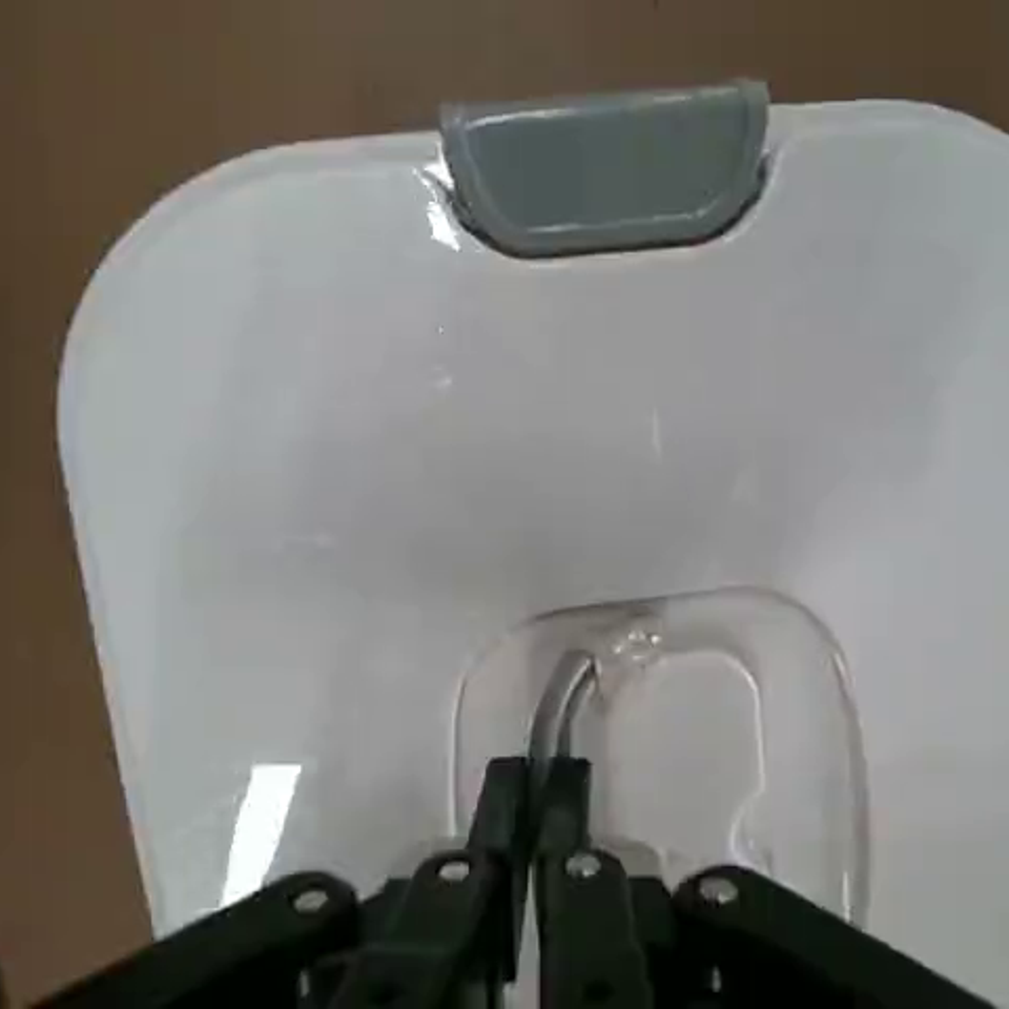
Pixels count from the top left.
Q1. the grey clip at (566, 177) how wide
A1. 2.9 centimetres.

